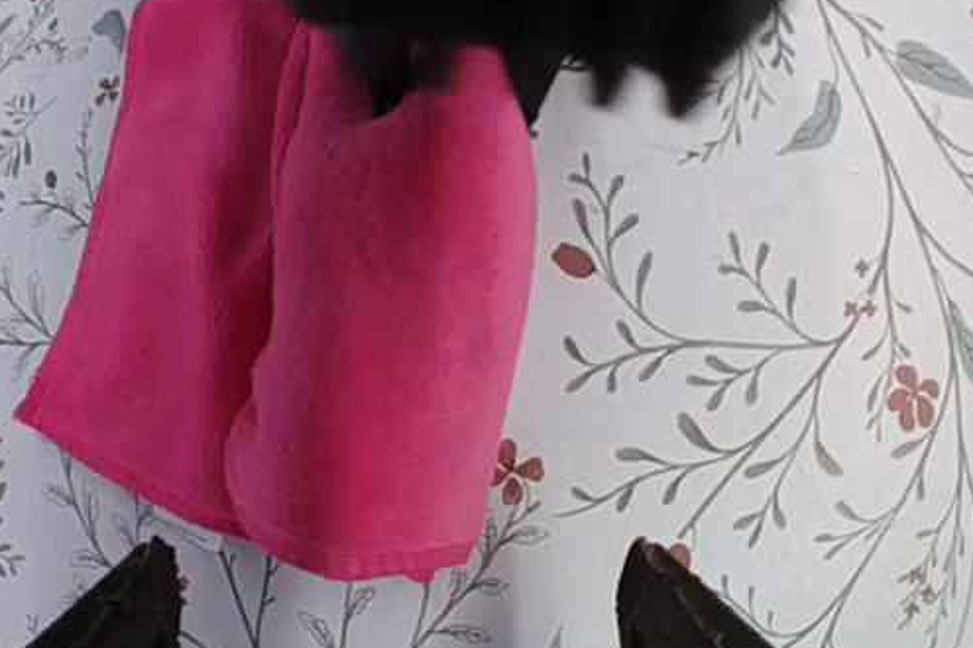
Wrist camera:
<question>Measured only along the gripper's pointing direction, how far away from the fingertips is the hot pink towel at (282,360), in mm?</question>
<answer>40</answer>
<question>How should I move — left/right, up/down — so the gripper aims at the hot pink towel at (282,360), in mm?</question>
<answer>22 left, then 14 up</answer>
